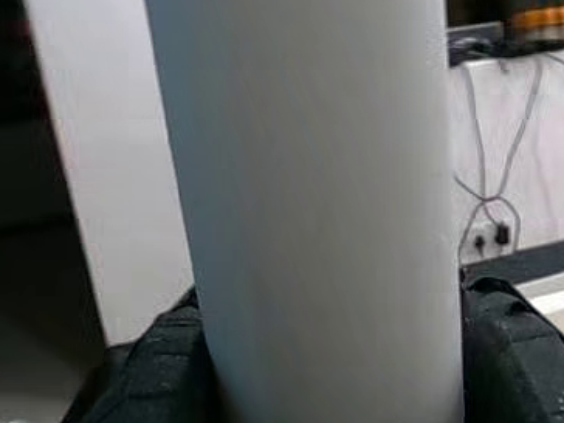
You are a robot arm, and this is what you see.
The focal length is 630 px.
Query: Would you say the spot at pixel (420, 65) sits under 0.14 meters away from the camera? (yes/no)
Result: yes
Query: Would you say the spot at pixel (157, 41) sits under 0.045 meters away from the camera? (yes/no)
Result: no
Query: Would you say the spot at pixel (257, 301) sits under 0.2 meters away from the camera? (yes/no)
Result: yes
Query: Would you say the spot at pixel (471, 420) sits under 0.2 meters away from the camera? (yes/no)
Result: yes
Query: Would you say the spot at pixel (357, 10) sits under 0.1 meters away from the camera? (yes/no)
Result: yes
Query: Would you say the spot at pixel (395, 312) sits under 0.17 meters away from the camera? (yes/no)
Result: yes
